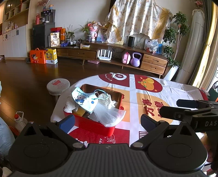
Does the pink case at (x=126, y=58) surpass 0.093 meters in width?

yep

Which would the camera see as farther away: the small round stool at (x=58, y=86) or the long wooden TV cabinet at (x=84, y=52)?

the long wooden TV cabinet

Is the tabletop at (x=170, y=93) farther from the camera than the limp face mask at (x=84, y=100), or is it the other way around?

the tabletop

